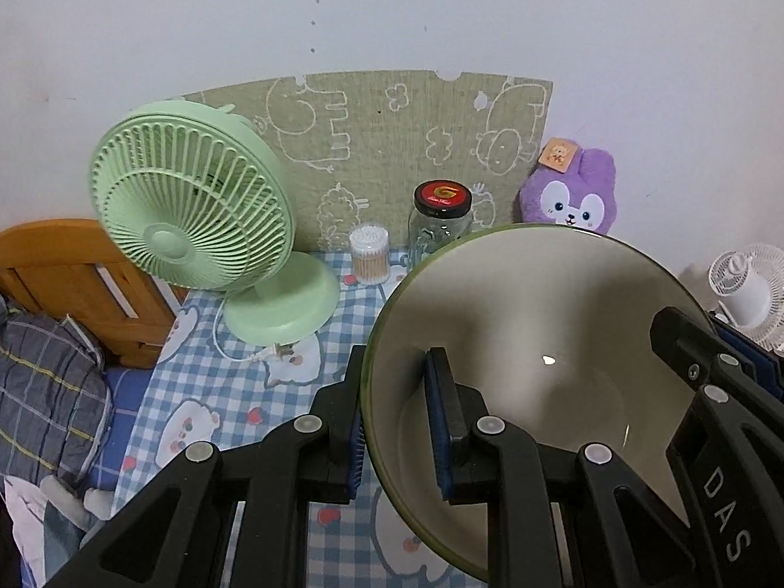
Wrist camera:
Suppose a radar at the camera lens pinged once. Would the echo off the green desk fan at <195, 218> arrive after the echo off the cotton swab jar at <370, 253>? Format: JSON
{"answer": "no"}
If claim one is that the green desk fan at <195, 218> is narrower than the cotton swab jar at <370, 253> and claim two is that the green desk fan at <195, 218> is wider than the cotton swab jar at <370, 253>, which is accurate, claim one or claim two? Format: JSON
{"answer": "claim two"}
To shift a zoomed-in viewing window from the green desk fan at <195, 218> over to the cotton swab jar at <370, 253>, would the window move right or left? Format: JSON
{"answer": "right"}
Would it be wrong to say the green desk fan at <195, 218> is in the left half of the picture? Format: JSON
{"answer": "no"}
